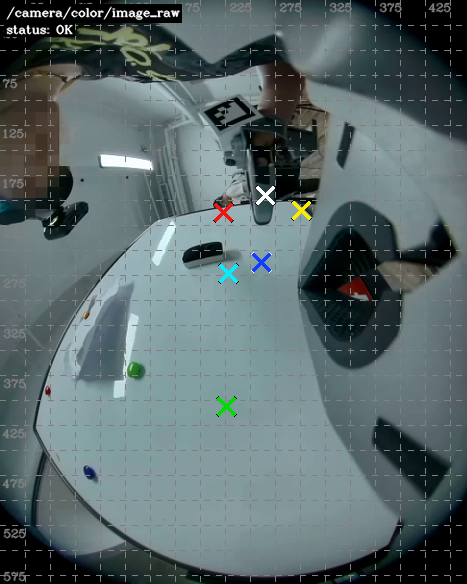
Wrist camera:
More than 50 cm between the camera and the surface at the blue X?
no

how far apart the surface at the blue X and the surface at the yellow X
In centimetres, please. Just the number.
43.9

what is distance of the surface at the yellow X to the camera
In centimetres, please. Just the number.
53.6

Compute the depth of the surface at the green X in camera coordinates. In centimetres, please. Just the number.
15.4

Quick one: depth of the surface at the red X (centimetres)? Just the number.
65.3

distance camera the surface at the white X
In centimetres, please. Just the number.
15.1

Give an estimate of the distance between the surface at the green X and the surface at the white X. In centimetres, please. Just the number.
28.2

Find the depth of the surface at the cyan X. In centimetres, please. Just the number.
32.6

